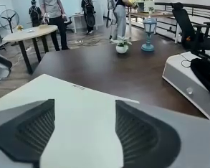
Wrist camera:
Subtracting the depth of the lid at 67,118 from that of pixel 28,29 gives 51in.
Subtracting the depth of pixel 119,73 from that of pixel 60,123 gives -8in.
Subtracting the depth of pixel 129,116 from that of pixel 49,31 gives 49in.
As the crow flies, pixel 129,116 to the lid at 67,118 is 8in.
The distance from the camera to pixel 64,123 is 10in.
